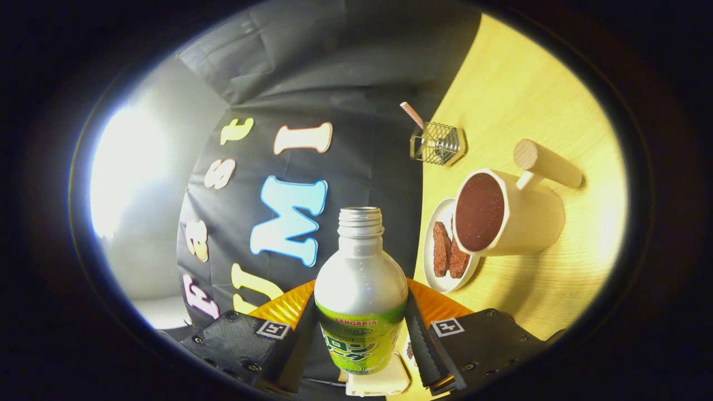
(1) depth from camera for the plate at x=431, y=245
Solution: 40.4 cm
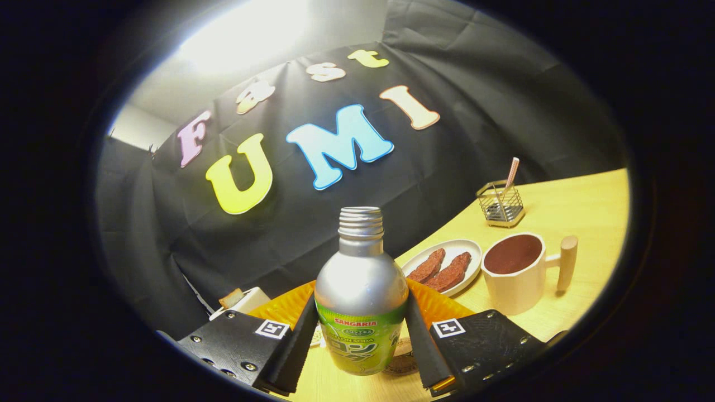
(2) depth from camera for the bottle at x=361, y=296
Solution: 9.0 cm
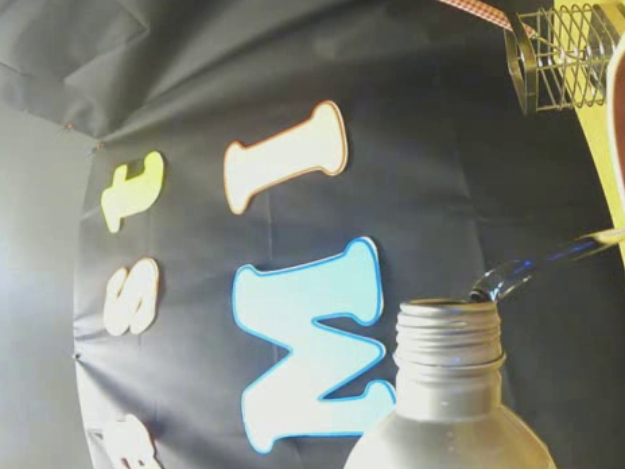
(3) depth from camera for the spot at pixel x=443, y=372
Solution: 9.2 cm
